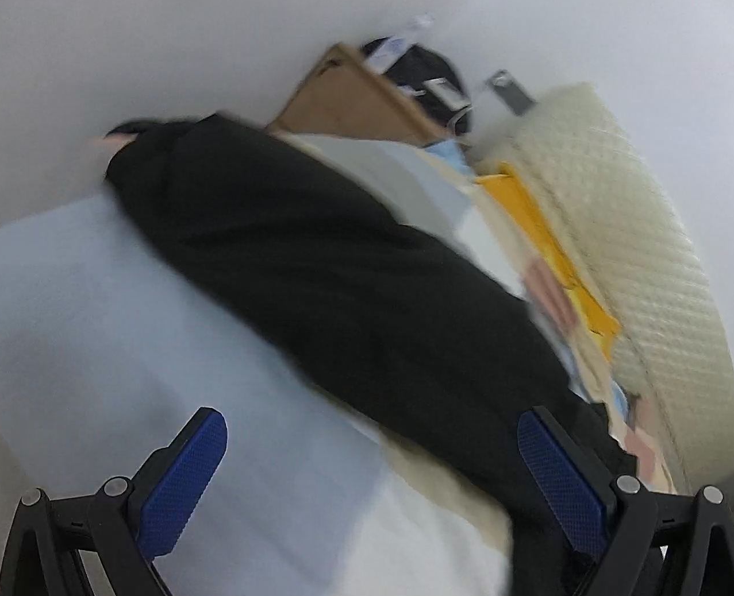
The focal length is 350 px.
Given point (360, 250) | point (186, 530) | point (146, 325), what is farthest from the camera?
point (360, 250)

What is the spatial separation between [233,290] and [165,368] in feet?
0.19

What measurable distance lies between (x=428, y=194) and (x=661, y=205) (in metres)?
0.85

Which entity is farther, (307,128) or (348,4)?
(307,128)

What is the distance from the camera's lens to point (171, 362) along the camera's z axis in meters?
0.16

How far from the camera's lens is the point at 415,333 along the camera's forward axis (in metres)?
0.24

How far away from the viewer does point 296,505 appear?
16.2cm

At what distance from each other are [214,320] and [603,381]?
0.86 metres

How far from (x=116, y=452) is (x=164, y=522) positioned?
0.262 ft

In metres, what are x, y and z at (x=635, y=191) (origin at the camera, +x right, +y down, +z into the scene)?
(0.810, -0.332, 0.814)

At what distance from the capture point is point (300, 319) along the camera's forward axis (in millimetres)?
202

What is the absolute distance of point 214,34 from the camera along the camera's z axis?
51.9 centimetres

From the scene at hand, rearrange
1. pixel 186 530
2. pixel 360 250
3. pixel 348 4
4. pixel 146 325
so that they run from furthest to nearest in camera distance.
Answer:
pixel 348 4
pixel 360 250
pixel 146 325
pixel 186 530

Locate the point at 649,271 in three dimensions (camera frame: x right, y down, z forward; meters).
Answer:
(0.889, -0.090, 0.855)

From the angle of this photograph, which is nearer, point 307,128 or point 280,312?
point 280,312

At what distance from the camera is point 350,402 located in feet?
0.69

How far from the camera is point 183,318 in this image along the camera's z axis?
0.17 metres

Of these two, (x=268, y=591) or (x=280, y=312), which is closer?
(x=268, y=591)

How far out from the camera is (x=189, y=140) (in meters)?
0.19

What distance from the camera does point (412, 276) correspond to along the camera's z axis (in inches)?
10.40

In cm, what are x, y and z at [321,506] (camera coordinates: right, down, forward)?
(-2.6, 11.5, 17.1)

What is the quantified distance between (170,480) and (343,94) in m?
0.95

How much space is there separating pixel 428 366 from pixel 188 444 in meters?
0.18
